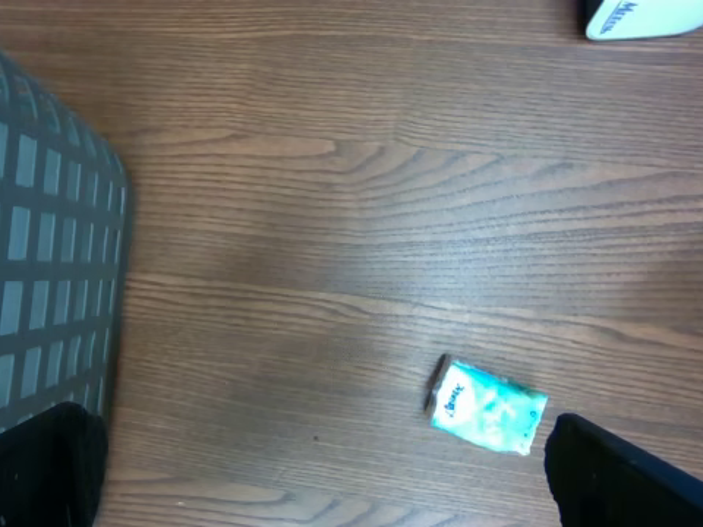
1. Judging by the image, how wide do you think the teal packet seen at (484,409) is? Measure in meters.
0.049 meters.
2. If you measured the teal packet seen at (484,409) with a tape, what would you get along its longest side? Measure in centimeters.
7.6 centimeters.
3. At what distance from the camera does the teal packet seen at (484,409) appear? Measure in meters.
0.343 meters.
